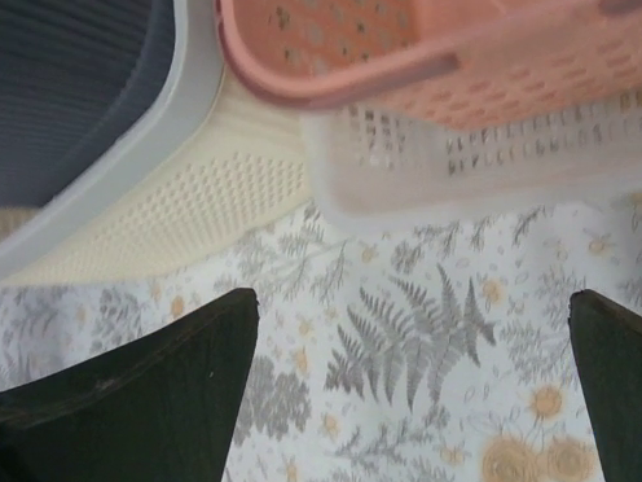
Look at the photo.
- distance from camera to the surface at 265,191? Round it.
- around 17 in
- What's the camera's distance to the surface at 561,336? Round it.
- around 14 in
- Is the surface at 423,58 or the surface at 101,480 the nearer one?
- the surface at 101,480
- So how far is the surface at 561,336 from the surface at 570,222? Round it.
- around 3 in
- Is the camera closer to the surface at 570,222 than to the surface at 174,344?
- nope
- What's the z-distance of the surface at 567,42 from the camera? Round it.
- around 8 in
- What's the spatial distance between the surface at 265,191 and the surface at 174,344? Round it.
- around 13 in
